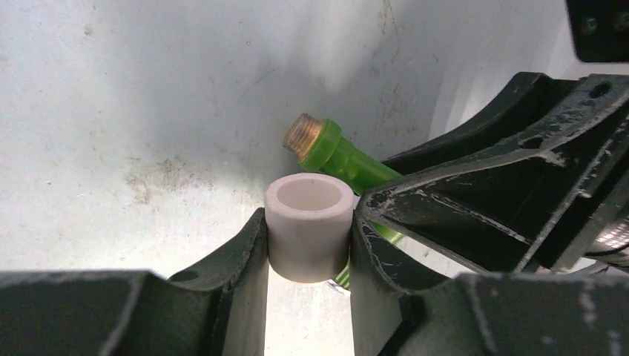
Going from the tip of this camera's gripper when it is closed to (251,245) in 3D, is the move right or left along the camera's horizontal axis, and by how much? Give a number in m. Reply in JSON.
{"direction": "left", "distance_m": 0.018}

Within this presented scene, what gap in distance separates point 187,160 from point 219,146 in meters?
0.01

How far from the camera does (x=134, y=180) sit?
13.1cm

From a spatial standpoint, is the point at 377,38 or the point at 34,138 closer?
the point at 34,138

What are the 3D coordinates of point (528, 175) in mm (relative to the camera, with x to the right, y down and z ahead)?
(95, -2, 141)

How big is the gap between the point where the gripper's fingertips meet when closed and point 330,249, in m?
0.04

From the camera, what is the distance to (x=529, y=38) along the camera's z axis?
25.0cm

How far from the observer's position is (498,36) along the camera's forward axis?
22.9 cm

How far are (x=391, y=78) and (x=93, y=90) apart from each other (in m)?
0.15

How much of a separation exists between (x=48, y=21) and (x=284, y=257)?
11.1cm

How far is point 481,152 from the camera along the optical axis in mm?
146

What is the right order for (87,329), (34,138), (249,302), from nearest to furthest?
(87,329)
(249,302)
(34,138)

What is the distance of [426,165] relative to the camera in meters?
0.17

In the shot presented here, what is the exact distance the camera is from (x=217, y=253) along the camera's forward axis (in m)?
0.09

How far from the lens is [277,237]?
115mm

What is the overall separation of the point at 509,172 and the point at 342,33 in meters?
0.10

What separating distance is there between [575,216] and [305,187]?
0.12m

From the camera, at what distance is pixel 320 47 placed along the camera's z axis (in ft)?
0.52

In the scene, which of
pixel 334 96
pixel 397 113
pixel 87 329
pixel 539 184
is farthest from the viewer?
pixel 397 113

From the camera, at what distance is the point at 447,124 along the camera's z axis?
0.23 metres

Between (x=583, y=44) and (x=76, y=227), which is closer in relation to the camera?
(x=76, y=227)

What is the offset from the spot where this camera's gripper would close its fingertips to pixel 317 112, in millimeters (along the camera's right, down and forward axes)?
(3, -52, 18)

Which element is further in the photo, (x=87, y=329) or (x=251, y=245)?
(x=251, y=245)

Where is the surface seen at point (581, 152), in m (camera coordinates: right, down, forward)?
(0.111, -0.011, 0.132)

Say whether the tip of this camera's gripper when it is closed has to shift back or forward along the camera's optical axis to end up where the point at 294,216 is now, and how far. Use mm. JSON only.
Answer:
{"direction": "back", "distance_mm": 42}

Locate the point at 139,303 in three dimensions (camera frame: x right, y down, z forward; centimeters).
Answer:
(-2.1, 1.5, 3.7)

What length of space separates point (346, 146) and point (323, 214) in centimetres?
5.0
